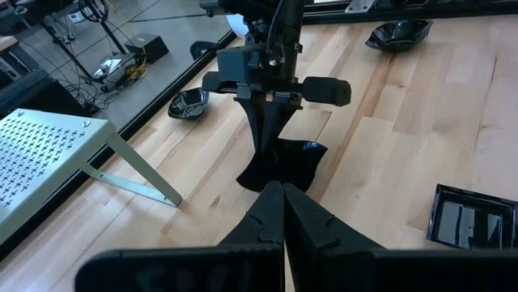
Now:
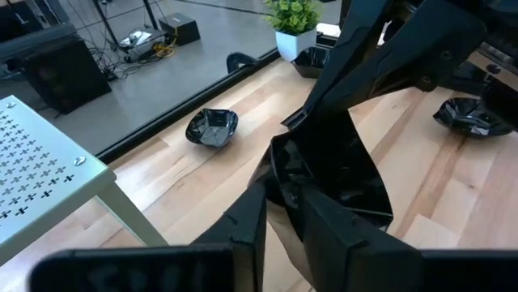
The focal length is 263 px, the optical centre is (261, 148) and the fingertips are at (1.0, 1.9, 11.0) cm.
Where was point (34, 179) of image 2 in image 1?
[57, 143]
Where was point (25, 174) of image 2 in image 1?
[50, 143]
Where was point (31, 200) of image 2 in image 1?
[60, 153]
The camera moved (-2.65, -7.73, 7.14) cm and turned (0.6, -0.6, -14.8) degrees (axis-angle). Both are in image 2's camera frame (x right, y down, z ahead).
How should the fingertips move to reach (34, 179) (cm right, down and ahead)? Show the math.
In image 1: (57, 143)
Lens distortion: small
Corrected for the turn = (57, 143) rotated by (-0.6, 0.6, 14.8) degrees = (69, 95)
Parallax in y = 95 - 179 = -84 px
Pixels from centre = 95 - 148 = -53 px
Depth = (focal length * move down - pixels from centre * move ahead) / parallax = (263 * (-7.73) - (-53) * 7.14) / (-84) = (-2032.99 - (-378.42)) / (-84) = -1654.57 / (-84) = 19.7 cm
Right of the camera: about -17.3 cm
Down from the camera: about 2.4 cm
From the fingertips = (right, down, depth) - fingertips = (-17.3, 2.4, 19.7) - (1.0, 1.9, 11.0) = (-18.3, 0.5, 8.7) cm
Would the fingertips close on that exact spot? no
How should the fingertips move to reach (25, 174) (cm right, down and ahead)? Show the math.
In image 1: (50, 143)
Lens distortion: small
Corrected for the turn = (50, 143) rotated by (-0.6, 0.6, 14.8) degrees = (63, 93)
Parallax in y = 93 - 174 = -81 px
Pixels from centre = 93 - 148 = -55 px
Depth = (focal length * move down - pixels from centre * move ahead) / parallax = (263 * (-7.73) - (-55) * 7.14) / (-81) = (-2032.99 - (-392.7)) / (-81) = -1640.29 / (-81) = 20.3 cm
Right of the camera: about -18.5 cm
Down from the camera: about 2.1 cm
From the fingertips = (right, down, depth) - fingertips = (-18.5, 2.1, 20.3) - (1.0, 1.9, 11.0) = (-19.5, 0.2, 9.3) cm
Would the fingertips close on that exact spot? no
